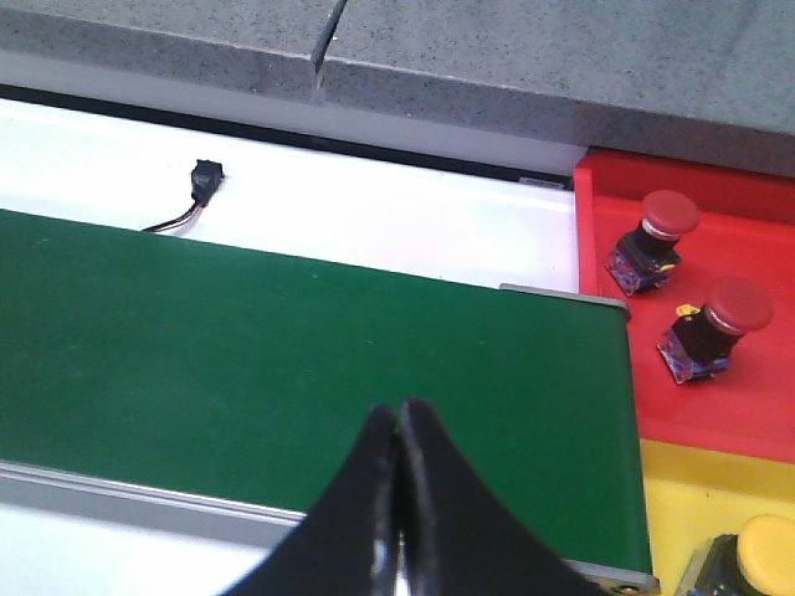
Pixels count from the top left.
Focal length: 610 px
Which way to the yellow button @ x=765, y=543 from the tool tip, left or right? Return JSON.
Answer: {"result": "right"}
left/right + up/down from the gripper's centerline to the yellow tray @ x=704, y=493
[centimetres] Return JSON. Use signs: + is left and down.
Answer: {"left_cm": -18.1, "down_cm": 17.5}
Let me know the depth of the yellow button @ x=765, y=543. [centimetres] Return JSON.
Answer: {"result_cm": 27.9}
